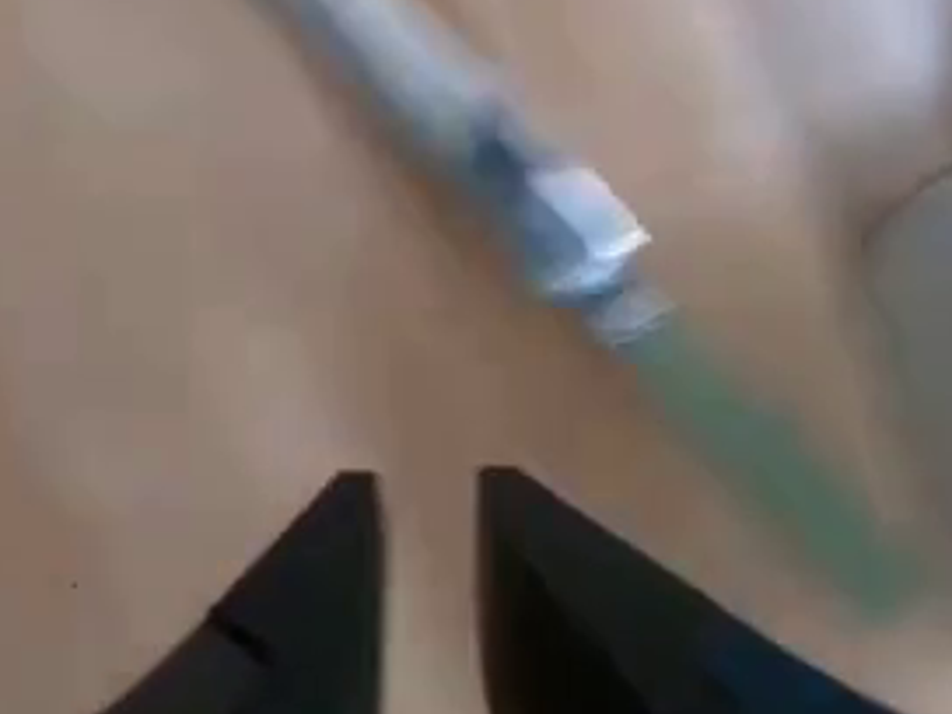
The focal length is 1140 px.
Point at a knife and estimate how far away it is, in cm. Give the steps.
Position in the image: (561, 218)
Opposite edges: (515, 261), (602, 180)
Span in the image = √((602 − 515)² + (261 − 180)²) = 119 px
True span ≈ 2.6 cm
Distance = focal length × true span / span in the image = 1140 × 2.6 / 119 = 24.9 cm
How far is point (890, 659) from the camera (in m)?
0.27
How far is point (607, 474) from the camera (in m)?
0.24
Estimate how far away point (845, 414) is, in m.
0.26
